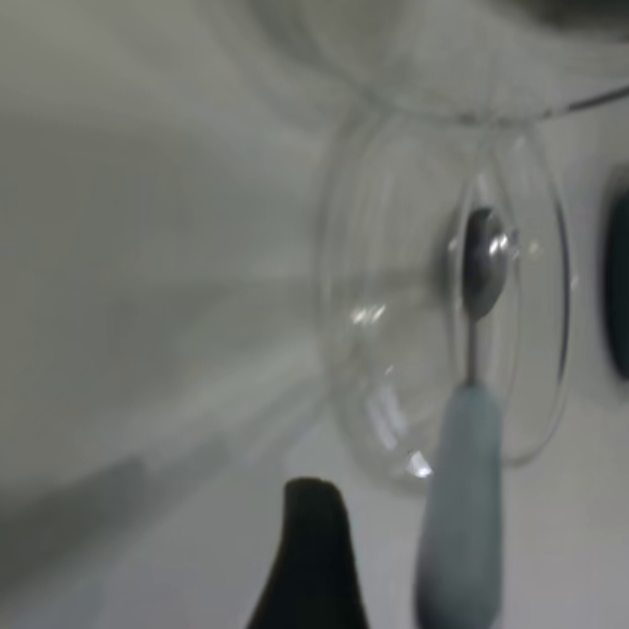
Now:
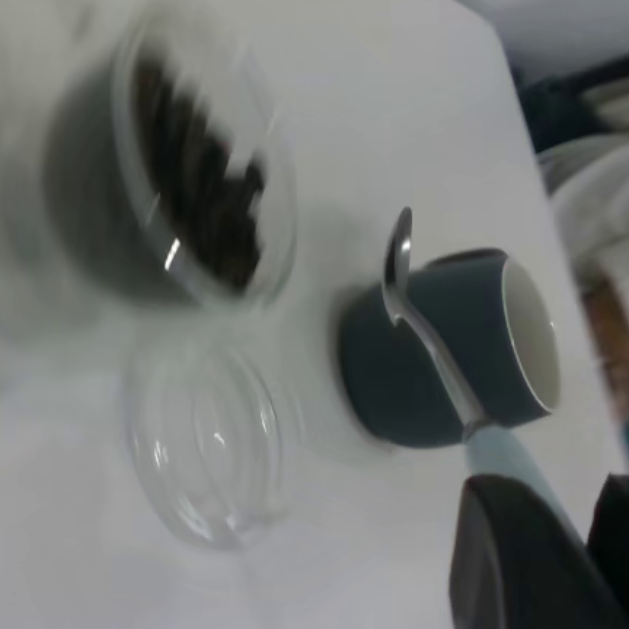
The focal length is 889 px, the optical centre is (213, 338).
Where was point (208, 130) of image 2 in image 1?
out of view
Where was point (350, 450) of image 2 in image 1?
[588, 375]
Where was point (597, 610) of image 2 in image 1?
on the gripper
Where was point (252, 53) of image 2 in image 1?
out of view
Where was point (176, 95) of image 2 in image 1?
out of view
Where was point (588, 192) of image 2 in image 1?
out of view
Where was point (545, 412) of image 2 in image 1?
out of view
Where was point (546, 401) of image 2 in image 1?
out of view
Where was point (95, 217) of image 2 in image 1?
out of view
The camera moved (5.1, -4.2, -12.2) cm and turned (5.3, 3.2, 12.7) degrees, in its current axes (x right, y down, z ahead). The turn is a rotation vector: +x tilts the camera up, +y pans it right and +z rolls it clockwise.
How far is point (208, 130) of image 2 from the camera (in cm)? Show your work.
Same point in image 1: out of view, so can't triangulate
Estimated depth ≈ 28.6 cm
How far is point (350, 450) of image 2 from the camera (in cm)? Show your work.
Same point in image 1: (588, 375)
Lens distortion: small
Corrected for the turn = (588, 375) rotated by (-5.3, -3.2, -12.7) degrees = (540, 379)
Disparity in x = 540 - 350 = 190 px
Pixels from centre = 540 - 213 = 327 px
Depth = (focal length · move right - pixels from centre · move ahead) / disparity = (889 · 5.1 - 327 · (-12.2)) / 190 = (4533.9 - (-3989.4)) / 190 = 8523.3 / 190 = 44.9 cm
